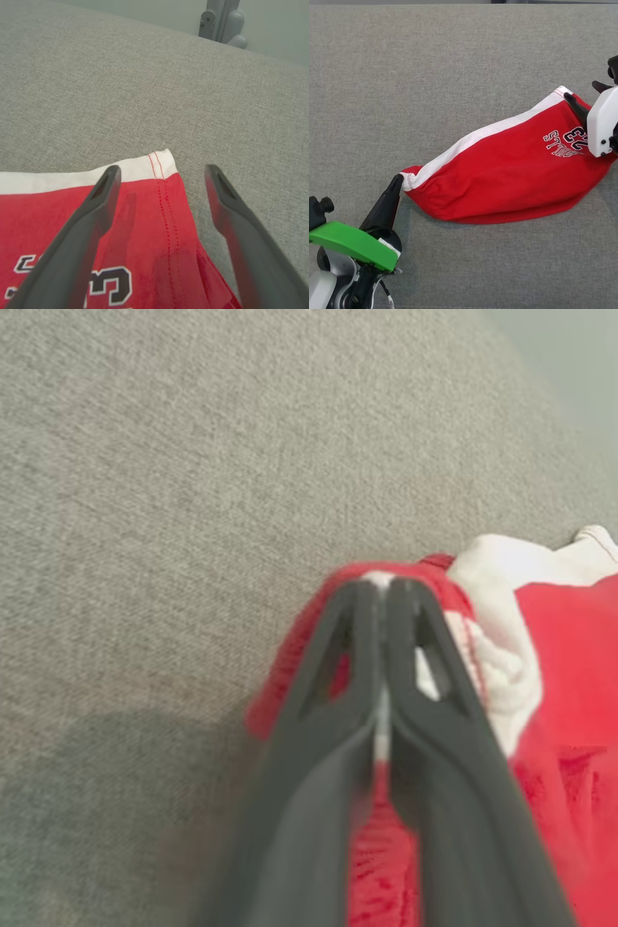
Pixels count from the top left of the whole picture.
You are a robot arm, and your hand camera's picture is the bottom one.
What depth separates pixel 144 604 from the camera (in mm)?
174

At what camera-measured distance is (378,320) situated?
0.299 meters

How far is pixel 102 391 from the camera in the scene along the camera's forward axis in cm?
18.4

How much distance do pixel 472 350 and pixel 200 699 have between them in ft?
0.882

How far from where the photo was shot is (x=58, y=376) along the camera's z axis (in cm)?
17.7

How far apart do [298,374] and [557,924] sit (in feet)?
0.686

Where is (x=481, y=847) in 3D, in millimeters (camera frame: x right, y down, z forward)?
(15, 20, 67)

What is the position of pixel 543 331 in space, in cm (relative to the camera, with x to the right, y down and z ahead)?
(25.6, -31.1, 79.2)

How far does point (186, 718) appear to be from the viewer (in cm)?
17.3

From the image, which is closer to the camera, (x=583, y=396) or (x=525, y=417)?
(x=525, y=417)

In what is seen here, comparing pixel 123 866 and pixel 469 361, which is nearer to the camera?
pixel 123 866

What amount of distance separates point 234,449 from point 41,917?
0.407 feet

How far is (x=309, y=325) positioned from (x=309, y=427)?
4.6 cm

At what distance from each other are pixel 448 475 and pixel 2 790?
7.96 inches

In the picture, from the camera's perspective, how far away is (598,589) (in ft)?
0.939

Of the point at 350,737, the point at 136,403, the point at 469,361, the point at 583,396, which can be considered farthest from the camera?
the point at 583,396

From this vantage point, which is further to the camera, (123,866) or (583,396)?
(583,396)

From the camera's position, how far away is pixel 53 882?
145 millimetres

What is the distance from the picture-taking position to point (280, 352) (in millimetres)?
240

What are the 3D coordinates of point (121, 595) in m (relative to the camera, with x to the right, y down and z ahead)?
(-0.041, -0.005, 0.170)

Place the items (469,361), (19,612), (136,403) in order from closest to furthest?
(19,612) < (136,403) < (469,361)

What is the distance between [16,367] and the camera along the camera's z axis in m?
0.170

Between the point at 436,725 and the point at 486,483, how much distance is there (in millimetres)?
247
